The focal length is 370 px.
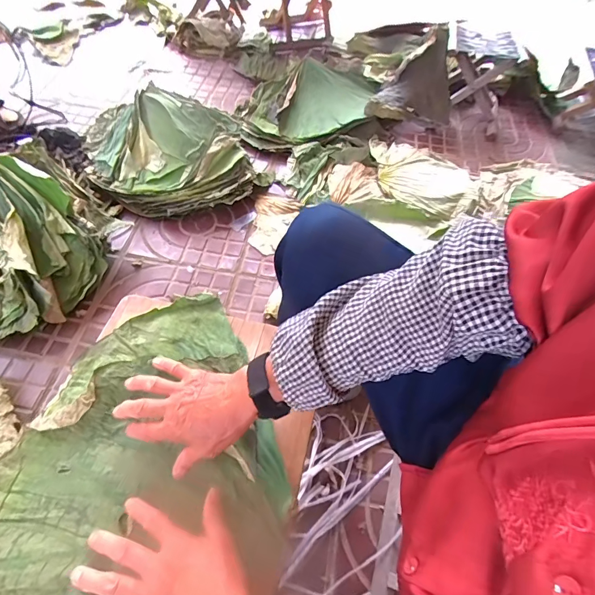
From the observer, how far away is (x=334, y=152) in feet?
3.863

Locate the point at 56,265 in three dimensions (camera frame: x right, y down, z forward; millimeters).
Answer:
(-535, -71, 832)

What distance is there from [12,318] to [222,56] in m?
1.238

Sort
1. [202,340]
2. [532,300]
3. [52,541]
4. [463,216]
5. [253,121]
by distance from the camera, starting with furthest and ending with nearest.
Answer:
[253,121]
[463,216]
[202,340]
[52,541]
[532,300]

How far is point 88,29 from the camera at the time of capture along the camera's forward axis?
1523 mm

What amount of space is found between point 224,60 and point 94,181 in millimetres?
804

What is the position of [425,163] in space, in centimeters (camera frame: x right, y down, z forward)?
(40.8, -42.8, 119.6)

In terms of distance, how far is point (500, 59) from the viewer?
122.7 centimetres

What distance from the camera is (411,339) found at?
323mm

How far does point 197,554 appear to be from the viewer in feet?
1.152

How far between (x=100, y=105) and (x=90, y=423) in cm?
130.2

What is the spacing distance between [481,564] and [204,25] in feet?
5.828

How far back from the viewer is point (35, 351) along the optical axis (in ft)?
2.722

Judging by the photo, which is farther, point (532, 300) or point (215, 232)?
point (215, 232)

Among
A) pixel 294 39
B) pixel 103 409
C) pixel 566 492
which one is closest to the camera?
pixel 566 492

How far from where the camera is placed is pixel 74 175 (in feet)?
3.234

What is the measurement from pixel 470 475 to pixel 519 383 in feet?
0.339

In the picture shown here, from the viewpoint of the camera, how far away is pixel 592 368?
0.204m

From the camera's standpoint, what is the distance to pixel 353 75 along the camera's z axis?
135.2cm

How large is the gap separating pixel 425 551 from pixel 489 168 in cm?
123.0

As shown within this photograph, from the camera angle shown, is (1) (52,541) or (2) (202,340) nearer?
(1) (52,541)

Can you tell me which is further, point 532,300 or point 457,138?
point 457,138

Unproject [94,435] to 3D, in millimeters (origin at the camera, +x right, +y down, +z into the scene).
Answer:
(-248, 169, 458)
